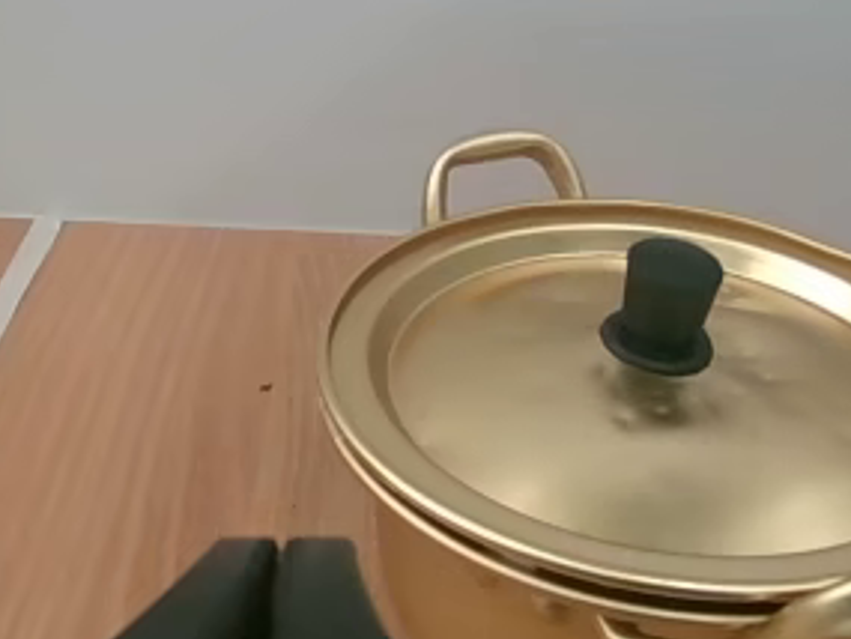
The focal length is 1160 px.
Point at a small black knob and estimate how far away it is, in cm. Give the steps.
Pixel: (658, 332)
Opposite edges: (648, 368), (689, 243)
Apparent size = √((689 - 648)² + (368 - 243)²) = 132 px
Actual size ≈ 3.1 cm
Distance from the camera = focal length · actual size / apparent size = 1160 · 3.1 / 132 = 27.2 cm
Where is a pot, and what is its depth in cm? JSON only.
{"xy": [682, 458], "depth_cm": 25.4}
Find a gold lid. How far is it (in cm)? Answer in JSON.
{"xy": [849, 437], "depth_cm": 26.4}
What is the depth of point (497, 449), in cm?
25.9
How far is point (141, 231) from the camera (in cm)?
49.1
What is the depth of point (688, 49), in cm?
45.4
